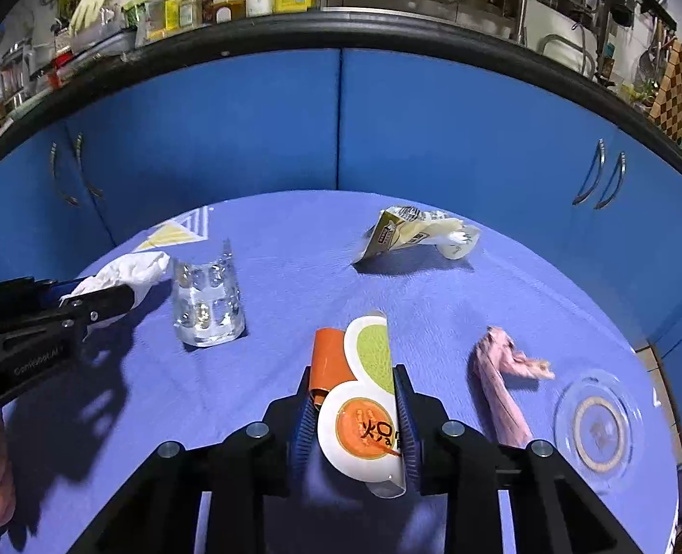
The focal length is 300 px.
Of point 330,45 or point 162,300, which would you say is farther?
point 330,45

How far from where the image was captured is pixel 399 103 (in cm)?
26.5

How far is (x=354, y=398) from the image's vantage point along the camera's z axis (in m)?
0.094

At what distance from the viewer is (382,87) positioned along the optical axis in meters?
0.253

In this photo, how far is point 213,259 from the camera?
0.707ft

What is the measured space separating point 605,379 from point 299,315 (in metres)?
0.231

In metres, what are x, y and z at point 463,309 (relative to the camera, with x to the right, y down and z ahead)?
(0.084, 0.021, 0.191)

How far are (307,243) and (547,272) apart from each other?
0.211 m

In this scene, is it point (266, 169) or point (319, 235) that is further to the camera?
point (266, 169)

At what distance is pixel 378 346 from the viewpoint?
0.120 m

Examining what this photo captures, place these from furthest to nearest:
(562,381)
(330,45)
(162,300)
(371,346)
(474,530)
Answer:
1. (330,45)
2. (162,300)
3. (562,381)
4. (371,346)
5. (474,530)

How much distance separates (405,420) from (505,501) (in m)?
0.095

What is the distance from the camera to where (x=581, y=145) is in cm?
26.5

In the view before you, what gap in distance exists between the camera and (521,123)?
263mm

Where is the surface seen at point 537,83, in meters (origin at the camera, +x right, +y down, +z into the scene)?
(0.211, -0.221, 0.223)

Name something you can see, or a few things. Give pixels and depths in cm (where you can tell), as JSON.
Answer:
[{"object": "bench", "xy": [282, 279], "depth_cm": 20.3}, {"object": "clear round lid", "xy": [597, 425]}, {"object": "twisted pink scrap", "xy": [500, 381], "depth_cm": 12.6}, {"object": "orange-and-white wrapper", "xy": [359, 396], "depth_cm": 9.5}]

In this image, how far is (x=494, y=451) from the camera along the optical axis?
5.9 centimetres

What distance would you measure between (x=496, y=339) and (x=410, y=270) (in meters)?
0.087
